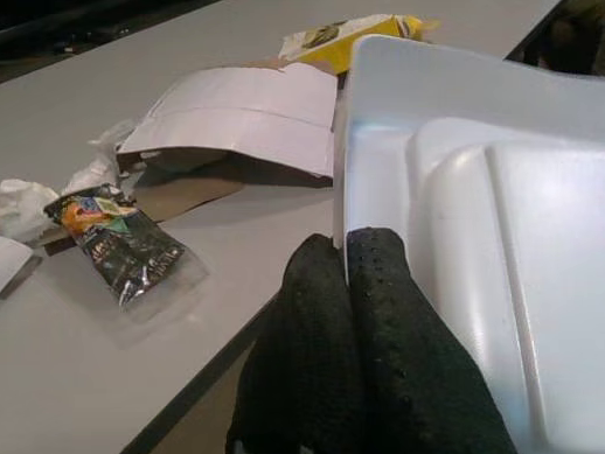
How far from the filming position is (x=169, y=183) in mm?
394

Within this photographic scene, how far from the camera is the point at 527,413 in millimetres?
85

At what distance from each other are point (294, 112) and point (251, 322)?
7.21 inches

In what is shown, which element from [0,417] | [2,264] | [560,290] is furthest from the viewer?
[2,264]

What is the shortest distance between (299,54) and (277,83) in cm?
13.4

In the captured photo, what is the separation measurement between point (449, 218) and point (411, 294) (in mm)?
40

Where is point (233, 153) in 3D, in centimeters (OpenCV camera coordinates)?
(-6.0, -6.3, 41.2)

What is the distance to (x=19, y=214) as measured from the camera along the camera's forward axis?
1.108 feet

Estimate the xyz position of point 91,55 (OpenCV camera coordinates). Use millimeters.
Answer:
(-355, -290, 798)

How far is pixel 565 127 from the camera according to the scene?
15.6 cm

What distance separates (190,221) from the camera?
1.152 ft

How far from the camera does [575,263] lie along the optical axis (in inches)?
4.03

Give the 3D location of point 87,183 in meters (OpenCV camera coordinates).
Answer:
(-0.176, -0.035, 0.390)

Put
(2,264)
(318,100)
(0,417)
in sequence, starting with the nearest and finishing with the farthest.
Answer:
(0,417) → (2,264) → (318,100)

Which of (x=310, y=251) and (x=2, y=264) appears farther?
(x=2, y=264)

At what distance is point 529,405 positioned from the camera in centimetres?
8.6

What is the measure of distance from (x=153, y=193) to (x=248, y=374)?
0.344m

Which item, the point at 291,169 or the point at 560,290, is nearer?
the point at 560,290

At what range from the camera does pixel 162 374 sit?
0.242 metres

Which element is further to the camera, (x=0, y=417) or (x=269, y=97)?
(x=269, y=97)

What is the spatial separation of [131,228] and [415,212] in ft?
0.792

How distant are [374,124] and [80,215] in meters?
0.234

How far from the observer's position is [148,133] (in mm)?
370
